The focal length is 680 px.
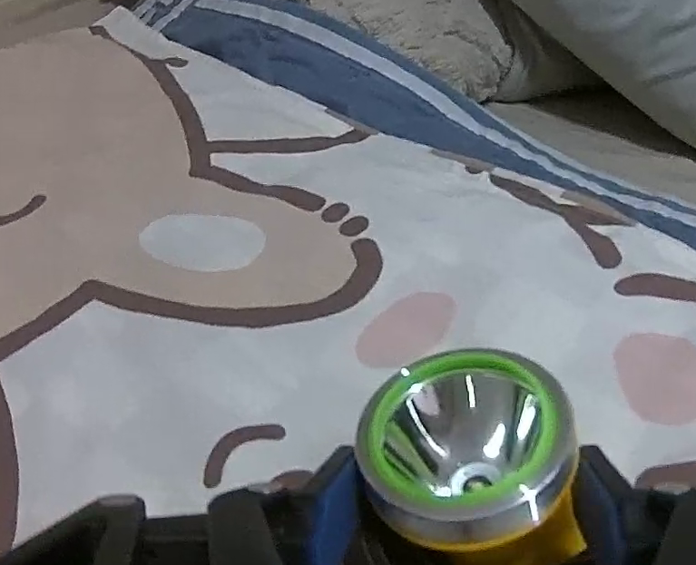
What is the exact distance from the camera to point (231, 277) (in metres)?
0.300

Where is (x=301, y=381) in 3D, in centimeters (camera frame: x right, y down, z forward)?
(-1.8, 3.7, 25.3)

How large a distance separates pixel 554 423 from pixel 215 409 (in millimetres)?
149

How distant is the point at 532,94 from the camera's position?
50.6 cm

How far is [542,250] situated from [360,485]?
7.42 inches

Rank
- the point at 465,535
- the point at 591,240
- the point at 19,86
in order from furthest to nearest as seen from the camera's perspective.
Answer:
the point at 19,86 > the point at 591,240 > the point at 465,535

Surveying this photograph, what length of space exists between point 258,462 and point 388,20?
33.0 cm

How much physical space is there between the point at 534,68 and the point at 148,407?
38.9 cm

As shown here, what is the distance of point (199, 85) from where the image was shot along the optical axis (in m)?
0.425

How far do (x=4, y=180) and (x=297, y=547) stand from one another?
13.12 inches

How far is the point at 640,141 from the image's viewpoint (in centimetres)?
46.0

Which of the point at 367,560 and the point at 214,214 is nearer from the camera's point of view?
the point at 367,560

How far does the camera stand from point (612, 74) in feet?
1.426

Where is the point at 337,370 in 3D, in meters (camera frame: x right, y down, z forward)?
(-0.004, 0.033, 0.257)

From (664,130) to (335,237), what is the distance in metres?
0.307

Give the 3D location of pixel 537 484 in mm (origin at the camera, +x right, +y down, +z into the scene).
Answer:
(34, 38, 118)

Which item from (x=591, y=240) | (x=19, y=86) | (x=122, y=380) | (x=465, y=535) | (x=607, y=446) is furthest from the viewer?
(x=19, y=86)

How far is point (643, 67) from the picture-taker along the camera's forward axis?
1.343 ft

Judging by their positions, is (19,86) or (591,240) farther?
(19,86)

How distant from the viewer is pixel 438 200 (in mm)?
331

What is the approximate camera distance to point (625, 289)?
270 mm

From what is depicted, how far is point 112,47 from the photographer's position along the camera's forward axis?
457mm

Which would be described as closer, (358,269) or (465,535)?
(465,535)
